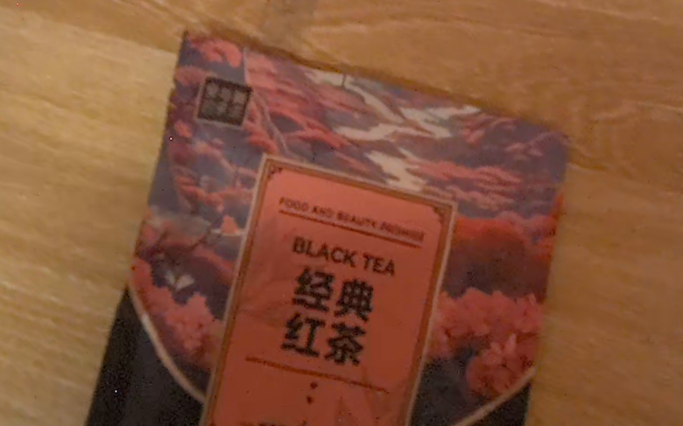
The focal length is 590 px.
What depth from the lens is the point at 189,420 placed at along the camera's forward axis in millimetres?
107

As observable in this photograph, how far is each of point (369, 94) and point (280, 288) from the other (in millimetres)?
39

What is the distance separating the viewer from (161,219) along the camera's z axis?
107 mm

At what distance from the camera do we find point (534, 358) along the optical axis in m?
0.114

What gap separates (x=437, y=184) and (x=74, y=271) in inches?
2.78

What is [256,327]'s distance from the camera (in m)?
0.109

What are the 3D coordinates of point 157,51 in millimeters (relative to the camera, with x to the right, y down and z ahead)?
(-37, -30, 115)

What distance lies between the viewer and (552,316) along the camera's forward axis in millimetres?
116

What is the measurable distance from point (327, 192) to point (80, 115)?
0.165ft

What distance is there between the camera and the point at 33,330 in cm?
10.9

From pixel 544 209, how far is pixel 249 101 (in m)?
0.061

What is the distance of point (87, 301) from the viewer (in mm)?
110

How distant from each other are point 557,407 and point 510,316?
0.058 ft

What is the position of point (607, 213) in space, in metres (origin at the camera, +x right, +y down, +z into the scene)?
(0.052, 0.000, 0.119)

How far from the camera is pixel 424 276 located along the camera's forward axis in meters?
0.113

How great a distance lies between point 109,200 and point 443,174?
0.065 m

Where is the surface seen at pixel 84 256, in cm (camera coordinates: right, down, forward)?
(-4.9, 0.7, 11.1)

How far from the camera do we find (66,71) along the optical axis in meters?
0.114
